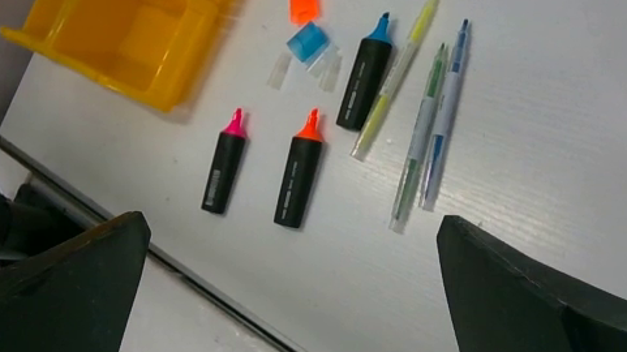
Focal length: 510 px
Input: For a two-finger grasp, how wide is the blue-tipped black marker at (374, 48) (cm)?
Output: Maybe 2.5 centimetres.
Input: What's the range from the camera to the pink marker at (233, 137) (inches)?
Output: 18.3 inches from the camera.
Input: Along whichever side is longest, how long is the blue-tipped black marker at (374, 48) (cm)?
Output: 9.8 centimetres end to end.
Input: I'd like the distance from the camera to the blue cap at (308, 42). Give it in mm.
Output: I'd say 452 millimetres.
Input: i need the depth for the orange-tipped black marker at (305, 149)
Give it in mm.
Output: 415 millimetres.
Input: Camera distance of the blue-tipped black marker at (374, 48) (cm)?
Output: Estimated at 40.3 centimetres.
